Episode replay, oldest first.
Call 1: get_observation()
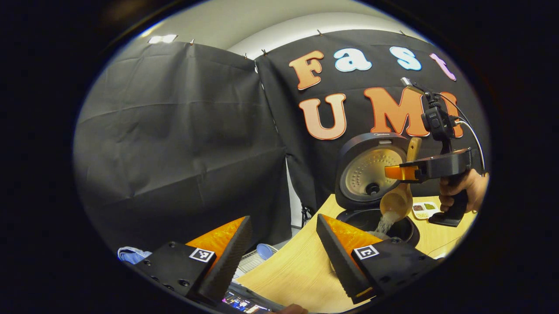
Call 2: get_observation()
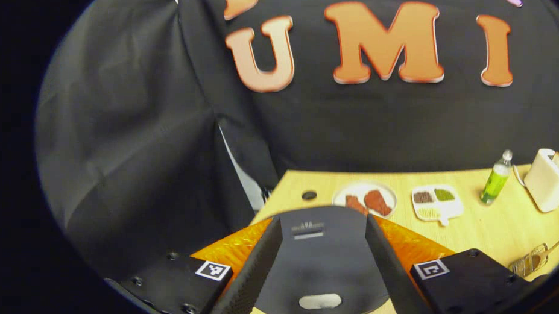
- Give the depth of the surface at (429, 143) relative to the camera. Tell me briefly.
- The surface at (429, 143) sits about 529 millimetres away.
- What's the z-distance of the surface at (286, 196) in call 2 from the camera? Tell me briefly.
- Maybe 708 millimetres.
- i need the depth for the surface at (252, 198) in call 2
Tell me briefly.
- It's 1442 millimetres away.
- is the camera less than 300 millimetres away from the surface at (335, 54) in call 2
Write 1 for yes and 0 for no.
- 0
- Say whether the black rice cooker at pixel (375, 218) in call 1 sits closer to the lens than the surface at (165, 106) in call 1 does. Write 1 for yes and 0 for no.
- 1
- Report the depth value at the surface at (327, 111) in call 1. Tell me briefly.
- I'd say 804 millimetres.
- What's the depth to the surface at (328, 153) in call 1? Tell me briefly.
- 906 millimetres from the camera.
